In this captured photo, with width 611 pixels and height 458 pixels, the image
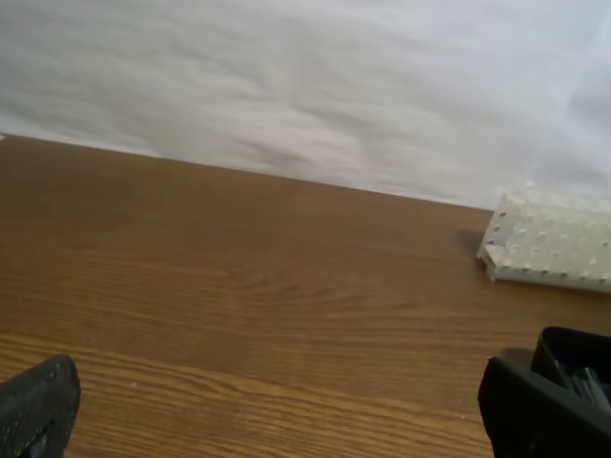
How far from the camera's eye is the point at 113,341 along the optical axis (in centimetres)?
31.2

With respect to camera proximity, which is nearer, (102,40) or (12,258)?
(12,258)

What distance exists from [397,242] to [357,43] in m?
0.264

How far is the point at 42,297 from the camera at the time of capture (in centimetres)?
33.9

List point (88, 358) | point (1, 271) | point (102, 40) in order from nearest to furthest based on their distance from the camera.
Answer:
1. point (88, 358)
2. point (1, 271)
3. point (102, 40)

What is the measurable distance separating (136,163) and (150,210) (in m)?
0.149

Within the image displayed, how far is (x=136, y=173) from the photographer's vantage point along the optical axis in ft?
1.880

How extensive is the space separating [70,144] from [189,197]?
26.1 cm

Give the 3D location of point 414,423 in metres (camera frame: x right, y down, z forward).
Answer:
(0.076, 0.136, 0.294)

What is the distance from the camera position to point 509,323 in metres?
0.408

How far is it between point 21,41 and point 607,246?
79.2cm

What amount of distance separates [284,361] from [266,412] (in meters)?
0.048

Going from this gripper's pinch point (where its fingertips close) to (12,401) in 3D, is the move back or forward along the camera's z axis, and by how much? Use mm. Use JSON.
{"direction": "back", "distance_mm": 24}

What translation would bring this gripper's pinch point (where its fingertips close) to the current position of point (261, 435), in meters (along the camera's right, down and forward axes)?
(-0.022, 0.098, 0.169)

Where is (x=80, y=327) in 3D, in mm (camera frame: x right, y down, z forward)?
(-180, 79, 318)

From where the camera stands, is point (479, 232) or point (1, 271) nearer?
point (1, 271)

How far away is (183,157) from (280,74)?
0.197 meters

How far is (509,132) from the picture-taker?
1.917 ft

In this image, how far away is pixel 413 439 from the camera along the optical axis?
28.3 cm

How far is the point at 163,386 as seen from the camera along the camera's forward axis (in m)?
0.285

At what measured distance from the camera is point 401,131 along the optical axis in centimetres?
59.2

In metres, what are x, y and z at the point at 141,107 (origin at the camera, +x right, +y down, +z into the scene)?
(-0.245, -0.182, 0.601)

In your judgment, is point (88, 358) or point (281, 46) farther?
point (281, 46)

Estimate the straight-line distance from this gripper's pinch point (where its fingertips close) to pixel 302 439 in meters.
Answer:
0.200

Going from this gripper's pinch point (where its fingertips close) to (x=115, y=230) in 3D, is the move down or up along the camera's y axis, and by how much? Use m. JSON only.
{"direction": "up", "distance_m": 0.034}

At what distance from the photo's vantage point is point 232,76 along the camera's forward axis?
572 millimetres

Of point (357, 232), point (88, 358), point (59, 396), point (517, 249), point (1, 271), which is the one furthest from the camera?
point (357, 232)
